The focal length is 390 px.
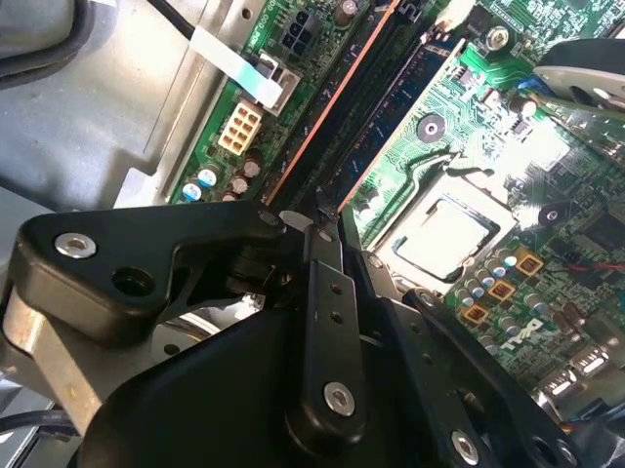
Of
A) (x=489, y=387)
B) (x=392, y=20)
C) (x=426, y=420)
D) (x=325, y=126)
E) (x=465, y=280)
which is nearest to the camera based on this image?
(x=426, y=420)

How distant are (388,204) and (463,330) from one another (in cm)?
7.9

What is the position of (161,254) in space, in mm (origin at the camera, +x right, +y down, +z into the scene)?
(-31, 4, 79)

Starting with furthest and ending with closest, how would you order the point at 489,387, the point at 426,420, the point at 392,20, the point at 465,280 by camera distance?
the point at 465,280 > the point at 392,20 > the point at 489,387 > the point at 426,420

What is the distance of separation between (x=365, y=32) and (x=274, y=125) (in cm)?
4.9

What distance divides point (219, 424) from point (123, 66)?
0.162m

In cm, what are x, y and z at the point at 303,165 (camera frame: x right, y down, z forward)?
(-0.3, -2.8, 16.1)

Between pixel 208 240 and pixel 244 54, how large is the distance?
0.089 meters

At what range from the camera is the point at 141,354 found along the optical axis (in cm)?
6.9

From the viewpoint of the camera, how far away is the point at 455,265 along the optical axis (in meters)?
0.189

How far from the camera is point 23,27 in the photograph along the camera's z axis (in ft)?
0.514

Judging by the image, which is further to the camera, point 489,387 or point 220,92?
point 220,92

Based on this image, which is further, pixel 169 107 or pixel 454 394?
pixel 169 107

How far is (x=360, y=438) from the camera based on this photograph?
0.060 metres

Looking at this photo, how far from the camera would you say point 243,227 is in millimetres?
103

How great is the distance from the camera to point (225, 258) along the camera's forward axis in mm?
101

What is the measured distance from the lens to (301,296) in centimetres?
9.1

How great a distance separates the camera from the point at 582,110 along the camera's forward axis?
0.387ft

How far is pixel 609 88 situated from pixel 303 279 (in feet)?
0.313

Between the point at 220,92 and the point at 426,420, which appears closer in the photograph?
the point at 426,420

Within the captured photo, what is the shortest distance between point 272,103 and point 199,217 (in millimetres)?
58

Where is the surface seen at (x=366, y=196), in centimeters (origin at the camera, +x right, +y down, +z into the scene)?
(2.5, -1.7, 17.5)

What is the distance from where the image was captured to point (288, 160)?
0.470 ft
